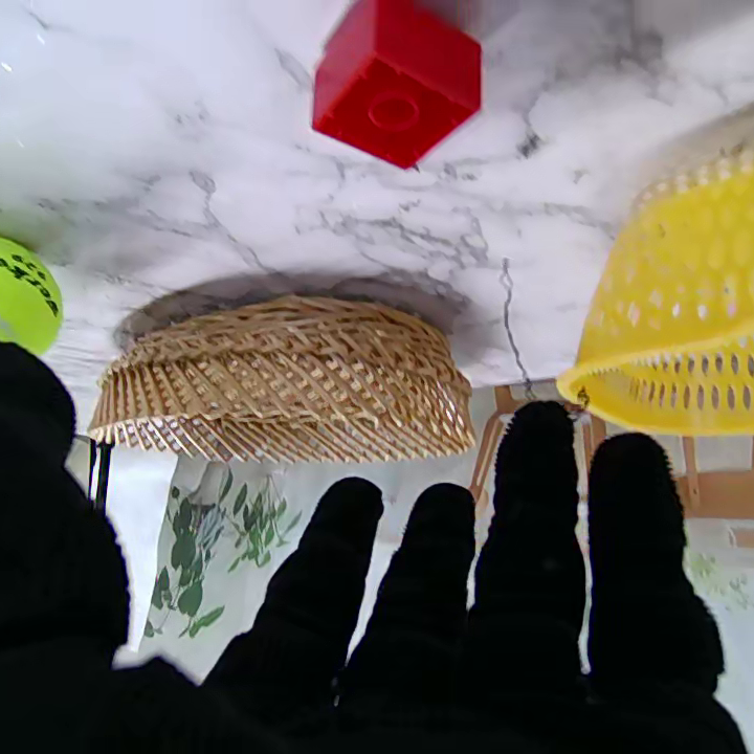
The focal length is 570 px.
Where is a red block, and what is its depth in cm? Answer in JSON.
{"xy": [400, 69], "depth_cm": 12.7}
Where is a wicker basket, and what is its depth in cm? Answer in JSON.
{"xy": [284, 380], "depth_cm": 28.9}
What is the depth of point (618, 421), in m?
0.272
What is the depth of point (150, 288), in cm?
32.5
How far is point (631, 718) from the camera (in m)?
0.083
